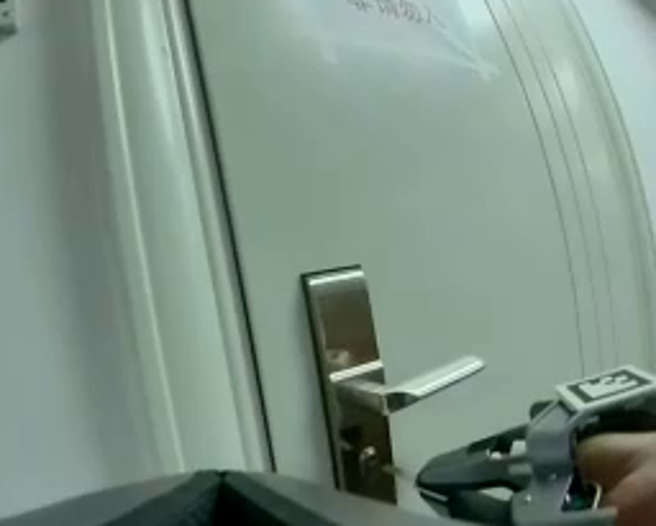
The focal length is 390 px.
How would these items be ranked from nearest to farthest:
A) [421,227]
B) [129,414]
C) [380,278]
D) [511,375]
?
[129,414] < [380,278] < [421,227] < [511,375]

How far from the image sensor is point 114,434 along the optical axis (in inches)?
10.45

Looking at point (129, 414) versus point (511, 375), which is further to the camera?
point (511, 375)

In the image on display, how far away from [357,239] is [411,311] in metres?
0.101

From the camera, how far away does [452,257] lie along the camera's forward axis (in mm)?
478

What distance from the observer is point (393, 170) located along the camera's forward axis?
17.67 inches

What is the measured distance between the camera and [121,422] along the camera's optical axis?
27.1 cm

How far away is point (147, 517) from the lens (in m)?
0.068

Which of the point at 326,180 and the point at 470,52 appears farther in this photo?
the point at 470,52

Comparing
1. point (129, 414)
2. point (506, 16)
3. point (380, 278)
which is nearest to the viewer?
point (129, 414)

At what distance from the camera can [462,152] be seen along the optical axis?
519 mm

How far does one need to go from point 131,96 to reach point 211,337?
8.91 inches

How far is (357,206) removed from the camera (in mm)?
415

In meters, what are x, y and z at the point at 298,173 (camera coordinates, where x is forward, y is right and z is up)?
(0.386, -0.027, 0.090)

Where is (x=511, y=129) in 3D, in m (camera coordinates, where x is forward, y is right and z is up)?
(0.593, 0.287, 0.204)

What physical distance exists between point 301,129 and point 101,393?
12.52 inches

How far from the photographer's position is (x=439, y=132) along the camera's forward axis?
50.2cm

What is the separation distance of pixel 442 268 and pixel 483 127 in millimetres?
236

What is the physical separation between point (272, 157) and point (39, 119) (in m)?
0.222

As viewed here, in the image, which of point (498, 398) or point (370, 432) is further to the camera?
point (498, 398)

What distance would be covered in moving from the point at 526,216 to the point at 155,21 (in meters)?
0.546

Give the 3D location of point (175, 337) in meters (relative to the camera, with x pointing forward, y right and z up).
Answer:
(0.290, -0.121, -0.060)

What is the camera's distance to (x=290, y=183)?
379 mm
